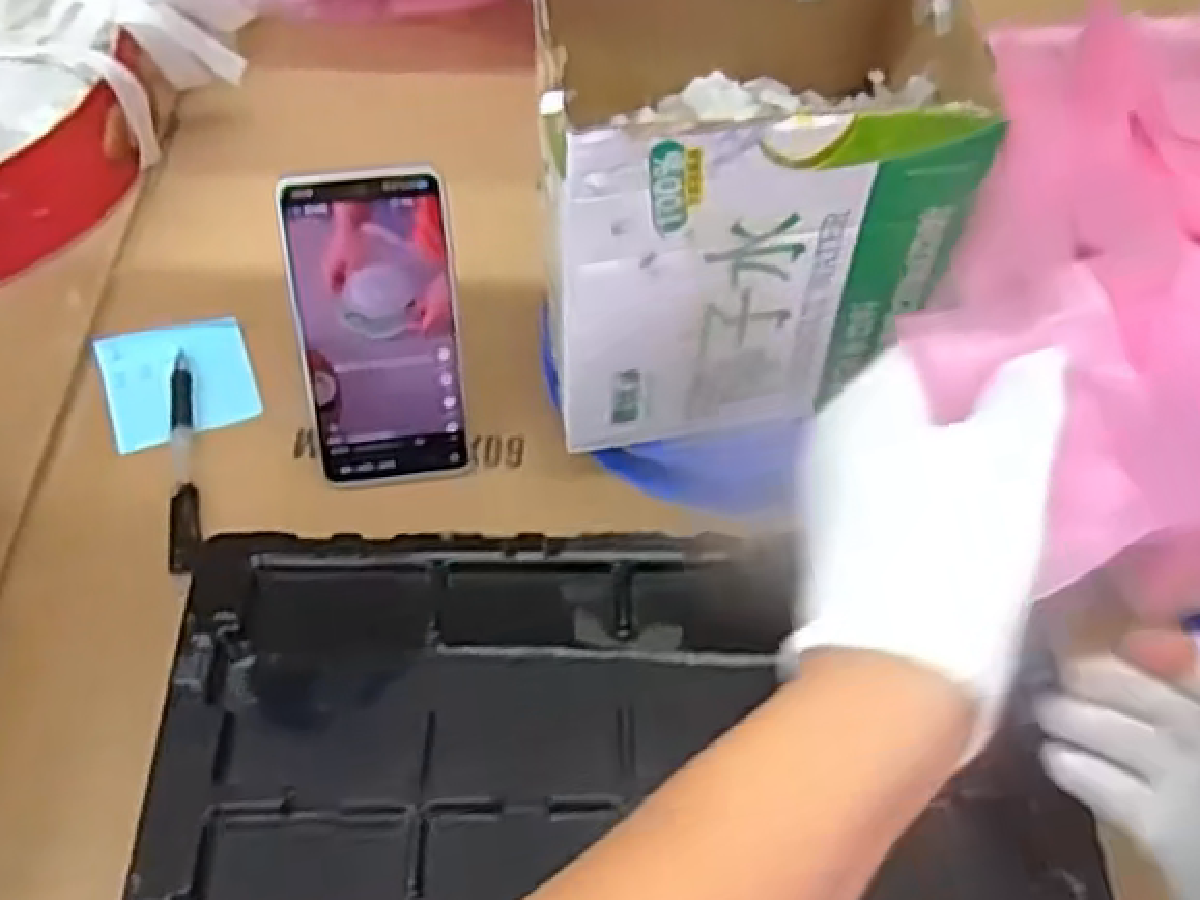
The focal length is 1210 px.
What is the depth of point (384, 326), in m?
0.595
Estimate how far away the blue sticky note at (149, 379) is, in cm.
66.6
